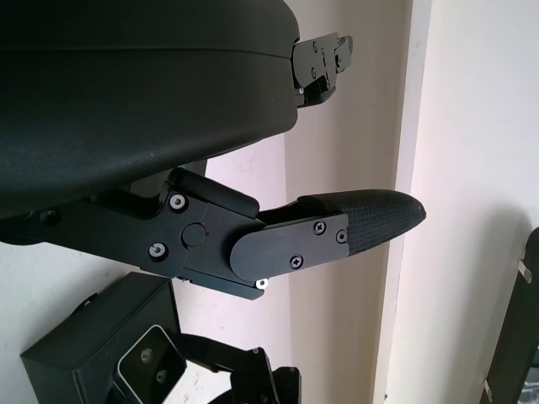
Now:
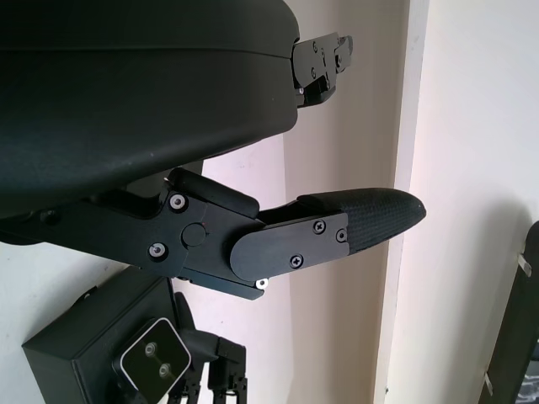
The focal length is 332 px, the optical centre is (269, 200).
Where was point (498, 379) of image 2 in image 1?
[498, 385]
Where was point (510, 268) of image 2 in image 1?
[510, 274]
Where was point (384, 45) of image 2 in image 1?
[386, 50]
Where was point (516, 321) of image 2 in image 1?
[516, 328]
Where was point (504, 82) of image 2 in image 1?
[506, 89]
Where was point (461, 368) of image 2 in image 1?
[461, 374]
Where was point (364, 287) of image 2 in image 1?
[363, 292]
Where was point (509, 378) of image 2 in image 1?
[509, 385]
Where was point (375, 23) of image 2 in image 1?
[377, 29]
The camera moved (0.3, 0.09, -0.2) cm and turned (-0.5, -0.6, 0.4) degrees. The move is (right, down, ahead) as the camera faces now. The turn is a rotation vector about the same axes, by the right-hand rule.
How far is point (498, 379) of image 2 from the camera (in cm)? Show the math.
Same point in image 1: (498, 385)
Lens distortion: small
Corrected for the turn = (498, 385) rotated by (0.5, 0.6, -0.4) degrees = (503, 381)
Parallax in x = 503 - 498 = 5 px, too small to triangulate
Estimated depth ≈ 30.6 cm
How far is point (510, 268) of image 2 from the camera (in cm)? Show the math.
Same point in image 1: (510, 274)
Lens distortion: small
Corrected for the turn = (510, 274) rotated by (0.5, 0.6, -0.4) degrees = (515, 270)
Parallax in x = 515 - 510 = 5 px, too small to triangulate
Estimated depth ≈ 27.5 cm
